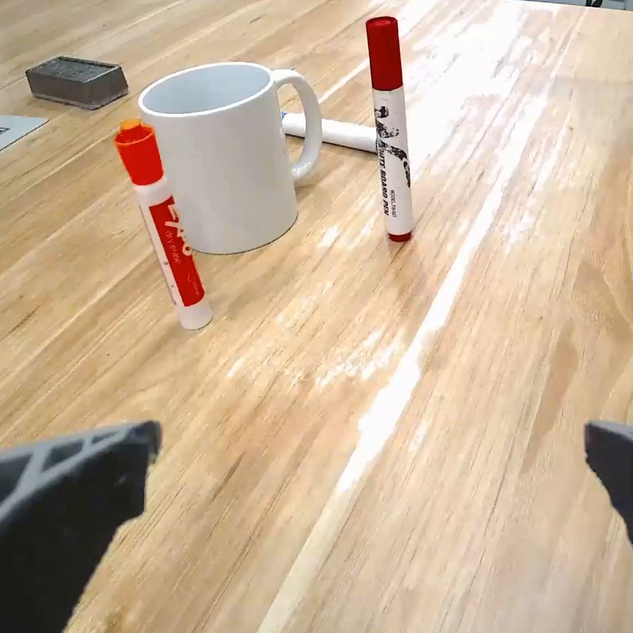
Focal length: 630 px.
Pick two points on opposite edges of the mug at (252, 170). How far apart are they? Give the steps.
Physical size ≈ 12.2 cm
Endpoints: (214, 64), (276, 237)
Size in the image = √((276 - 214)² + (237 - 64)²) = 184 px
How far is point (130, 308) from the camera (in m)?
0.367
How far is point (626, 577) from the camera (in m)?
0.218
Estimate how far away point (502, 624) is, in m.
0.210
